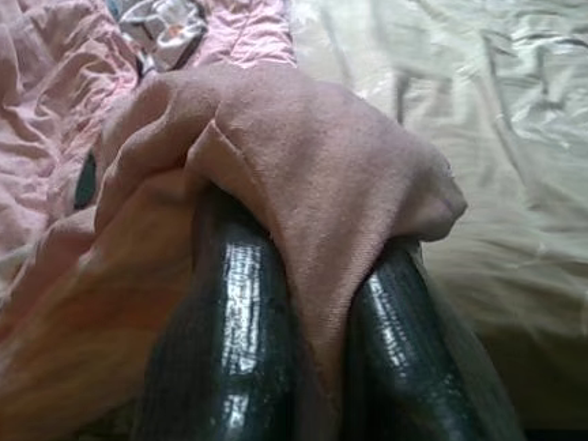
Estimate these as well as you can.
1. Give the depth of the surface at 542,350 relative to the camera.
51.0 cm
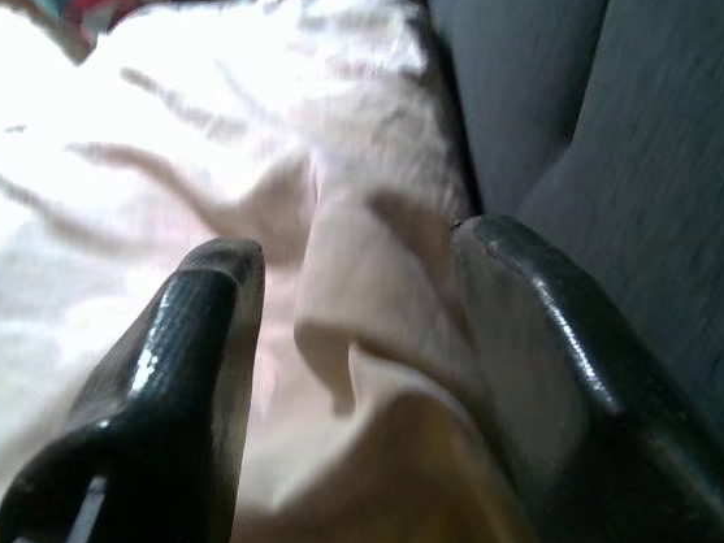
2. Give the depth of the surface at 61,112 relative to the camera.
40.0 cm
